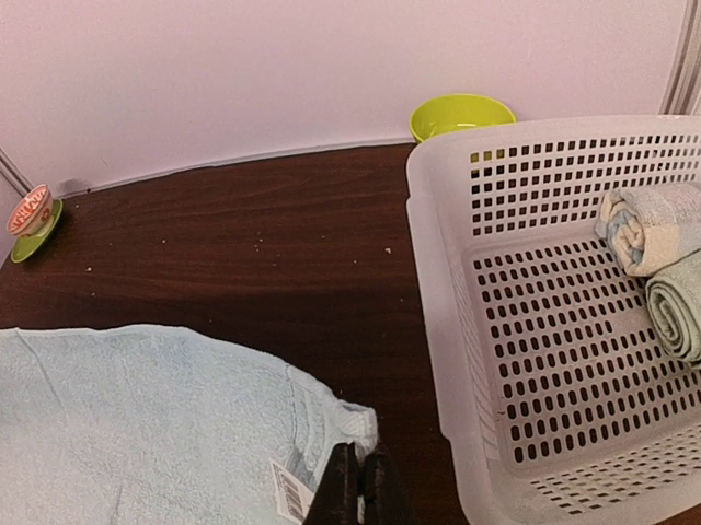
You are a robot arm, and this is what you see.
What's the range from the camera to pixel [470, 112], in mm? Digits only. 381
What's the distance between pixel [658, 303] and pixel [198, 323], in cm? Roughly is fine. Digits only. 40
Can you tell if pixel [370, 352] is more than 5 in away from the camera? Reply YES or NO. YES
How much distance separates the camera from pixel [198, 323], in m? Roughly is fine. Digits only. 0.34
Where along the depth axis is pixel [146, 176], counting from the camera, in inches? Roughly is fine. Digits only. 22
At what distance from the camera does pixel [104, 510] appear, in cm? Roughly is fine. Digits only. 24
